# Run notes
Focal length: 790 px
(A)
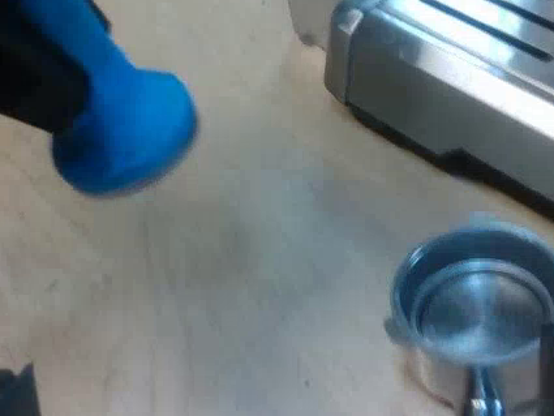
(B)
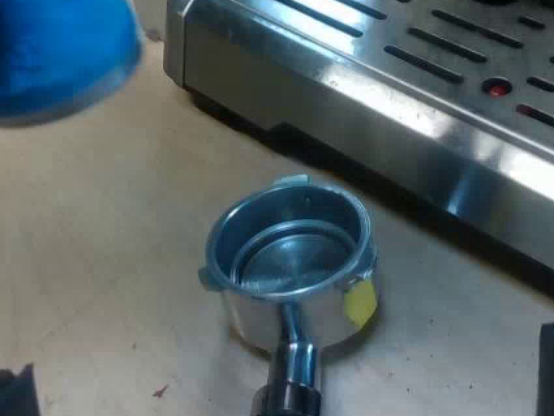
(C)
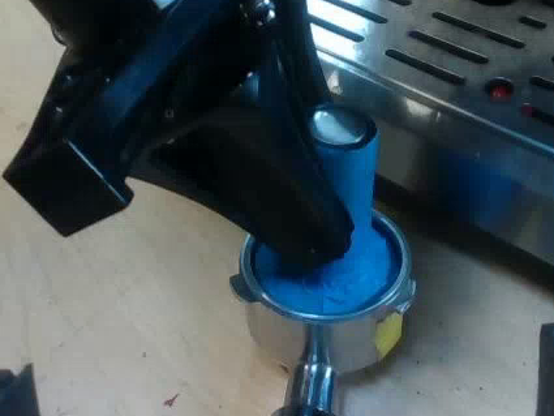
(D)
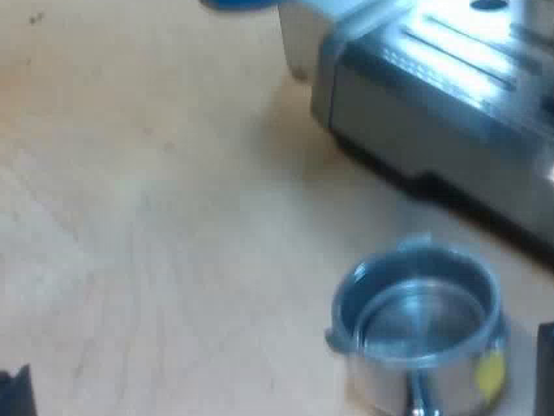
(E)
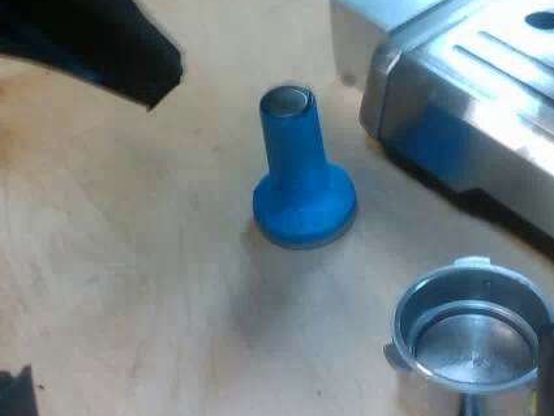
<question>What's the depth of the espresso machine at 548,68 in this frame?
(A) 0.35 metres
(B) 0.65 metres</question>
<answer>(A)</answer>
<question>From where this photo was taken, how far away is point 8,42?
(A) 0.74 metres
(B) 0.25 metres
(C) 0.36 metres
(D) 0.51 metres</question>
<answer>(B)</answer>
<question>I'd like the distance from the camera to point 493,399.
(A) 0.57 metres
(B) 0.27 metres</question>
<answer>(B)</answer>
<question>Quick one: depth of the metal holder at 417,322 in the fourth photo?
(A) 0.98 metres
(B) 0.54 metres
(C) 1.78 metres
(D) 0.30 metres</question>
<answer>(D)</answer>
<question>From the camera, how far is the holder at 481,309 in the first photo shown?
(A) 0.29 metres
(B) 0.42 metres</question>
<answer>(A)</answer>
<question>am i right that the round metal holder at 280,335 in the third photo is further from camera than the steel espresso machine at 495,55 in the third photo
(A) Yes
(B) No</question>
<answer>(B)</answer>
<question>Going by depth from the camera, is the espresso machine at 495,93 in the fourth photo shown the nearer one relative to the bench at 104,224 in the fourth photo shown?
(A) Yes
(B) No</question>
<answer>(A)</answer>
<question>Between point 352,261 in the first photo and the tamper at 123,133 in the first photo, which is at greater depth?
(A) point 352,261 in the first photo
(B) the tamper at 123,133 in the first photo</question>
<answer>(A)</answer>
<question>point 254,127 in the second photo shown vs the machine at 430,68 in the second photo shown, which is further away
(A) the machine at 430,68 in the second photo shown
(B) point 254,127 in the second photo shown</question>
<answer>(B)</answer>
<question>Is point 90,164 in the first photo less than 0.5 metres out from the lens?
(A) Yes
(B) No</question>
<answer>(A)</answer>
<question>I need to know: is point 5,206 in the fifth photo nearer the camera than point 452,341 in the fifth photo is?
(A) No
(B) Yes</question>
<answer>(A)</answer>
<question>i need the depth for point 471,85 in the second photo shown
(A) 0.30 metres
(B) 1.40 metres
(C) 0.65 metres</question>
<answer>(A)</answer>
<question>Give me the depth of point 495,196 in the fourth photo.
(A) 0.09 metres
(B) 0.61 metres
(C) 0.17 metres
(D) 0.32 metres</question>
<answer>(D)</answer>
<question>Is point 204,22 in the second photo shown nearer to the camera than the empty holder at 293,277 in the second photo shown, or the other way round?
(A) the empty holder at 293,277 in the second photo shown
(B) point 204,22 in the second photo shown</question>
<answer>(A)</answer>
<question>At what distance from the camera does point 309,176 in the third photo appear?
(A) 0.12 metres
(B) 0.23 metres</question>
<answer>(B)</answer>
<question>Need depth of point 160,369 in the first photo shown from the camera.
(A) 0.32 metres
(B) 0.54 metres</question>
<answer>(A)</answer>
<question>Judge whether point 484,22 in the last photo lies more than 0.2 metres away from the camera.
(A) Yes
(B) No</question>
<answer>(A)</answer>
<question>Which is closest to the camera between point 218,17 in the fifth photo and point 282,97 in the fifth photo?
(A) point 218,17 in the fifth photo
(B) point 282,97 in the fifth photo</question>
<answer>(B)</answer>
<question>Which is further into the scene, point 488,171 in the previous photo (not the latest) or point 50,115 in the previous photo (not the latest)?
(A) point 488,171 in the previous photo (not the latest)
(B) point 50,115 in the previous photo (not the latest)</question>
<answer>(B)</answer>
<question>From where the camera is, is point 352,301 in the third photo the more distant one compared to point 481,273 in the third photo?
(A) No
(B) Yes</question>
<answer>(A)</answer>
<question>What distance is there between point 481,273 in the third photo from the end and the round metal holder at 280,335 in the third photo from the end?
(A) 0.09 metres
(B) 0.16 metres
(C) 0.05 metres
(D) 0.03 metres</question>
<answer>(A)</answer>
